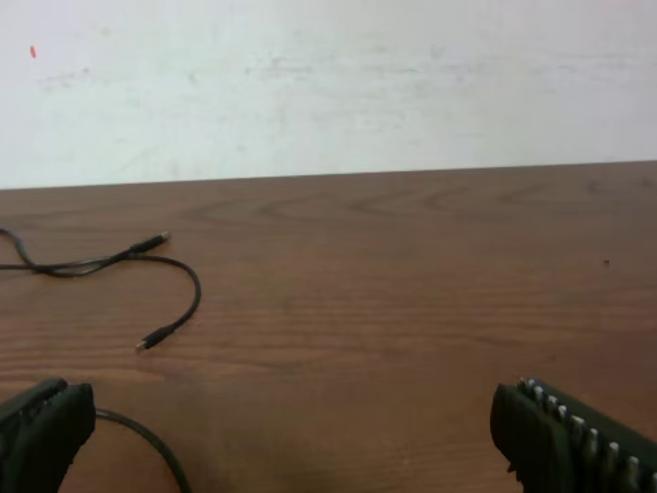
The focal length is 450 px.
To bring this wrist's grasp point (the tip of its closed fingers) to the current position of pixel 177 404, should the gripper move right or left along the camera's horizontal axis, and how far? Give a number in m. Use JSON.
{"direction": "left", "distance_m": 0.093}

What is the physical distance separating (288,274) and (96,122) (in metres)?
0.327

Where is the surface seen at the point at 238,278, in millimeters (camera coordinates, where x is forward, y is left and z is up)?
(412, 85, -30)

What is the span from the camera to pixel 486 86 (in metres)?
0.611

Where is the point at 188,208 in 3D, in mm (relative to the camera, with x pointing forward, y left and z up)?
(527, 170, 45)

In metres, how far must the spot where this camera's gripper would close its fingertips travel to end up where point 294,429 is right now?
0.203

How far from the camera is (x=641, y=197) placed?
2.007 feet

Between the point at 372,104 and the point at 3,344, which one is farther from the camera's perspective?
the point at 372,104

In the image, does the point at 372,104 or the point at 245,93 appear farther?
the point at 372,104

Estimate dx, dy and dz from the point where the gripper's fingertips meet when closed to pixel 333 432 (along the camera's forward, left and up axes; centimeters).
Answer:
(18.5, -1.1, -8.3)

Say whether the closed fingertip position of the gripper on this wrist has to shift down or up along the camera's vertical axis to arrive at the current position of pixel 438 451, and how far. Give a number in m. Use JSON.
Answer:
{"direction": "down", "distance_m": 0.090}

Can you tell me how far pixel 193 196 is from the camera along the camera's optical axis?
55.7 cm

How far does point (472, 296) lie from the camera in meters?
0.410

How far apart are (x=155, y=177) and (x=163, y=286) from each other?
9.46 inches

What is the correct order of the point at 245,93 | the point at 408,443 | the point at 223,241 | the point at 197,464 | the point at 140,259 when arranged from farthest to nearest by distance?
the point at 245,93 → the point at 223,241 → the point at 140,259 → the point at 408,443 → the point at 197,464

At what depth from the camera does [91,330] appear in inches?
13.45

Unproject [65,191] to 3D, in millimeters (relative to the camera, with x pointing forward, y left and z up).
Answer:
(552, 343, 72)

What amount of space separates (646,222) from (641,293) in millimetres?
168

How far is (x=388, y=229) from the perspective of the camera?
19.96 inches

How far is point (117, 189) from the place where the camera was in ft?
1.846

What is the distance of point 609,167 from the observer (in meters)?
0.701

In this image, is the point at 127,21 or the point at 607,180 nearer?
the point at 127,21

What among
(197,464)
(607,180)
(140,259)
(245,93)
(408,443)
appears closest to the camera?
(197,464)

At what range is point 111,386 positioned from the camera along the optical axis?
296 millimetres

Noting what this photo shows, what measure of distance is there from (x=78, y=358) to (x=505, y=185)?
1.822ft

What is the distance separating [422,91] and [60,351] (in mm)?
512

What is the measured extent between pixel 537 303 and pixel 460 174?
294 mm
